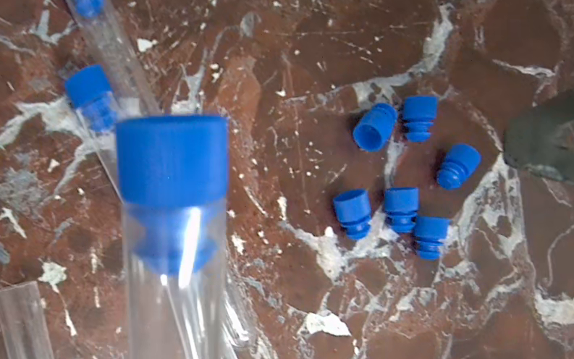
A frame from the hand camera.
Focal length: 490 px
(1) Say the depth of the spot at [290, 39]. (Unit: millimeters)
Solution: 247 mm
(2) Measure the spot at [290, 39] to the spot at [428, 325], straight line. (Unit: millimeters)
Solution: 158 mm
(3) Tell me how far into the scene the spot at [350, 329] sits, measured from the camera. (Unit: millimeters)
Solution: 247 mm
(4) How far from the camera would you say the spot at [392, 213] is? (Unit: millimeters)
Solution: 261 mm
